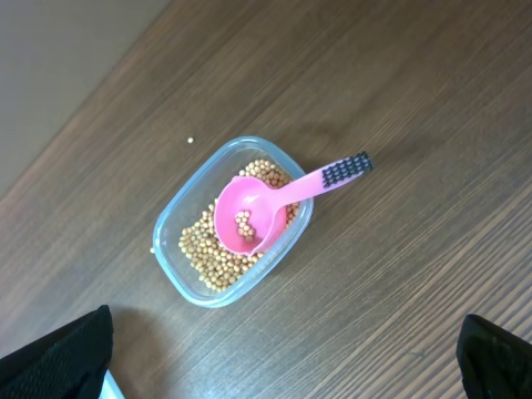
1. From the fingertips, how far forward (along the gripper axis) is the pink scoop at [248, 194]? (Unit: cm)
26.2 centimetres
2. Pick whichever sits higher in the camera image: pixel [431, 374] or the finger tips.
the finger tips
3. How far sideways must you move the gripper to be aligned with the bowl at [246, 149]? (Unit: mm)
40 millimetres to the left
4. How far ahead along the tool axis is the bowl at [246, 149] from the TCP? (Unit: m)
0.270 metres
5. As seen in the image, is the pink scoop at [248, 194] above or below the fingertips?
above
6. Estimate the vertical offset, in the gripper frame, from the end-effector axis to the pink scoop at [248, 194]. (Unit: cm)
7.7 centimetres down
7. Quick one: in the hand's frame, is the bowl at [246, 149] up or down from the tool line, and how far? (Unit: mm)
31 millimetres down
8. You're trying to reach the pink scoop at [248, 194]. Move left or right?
left
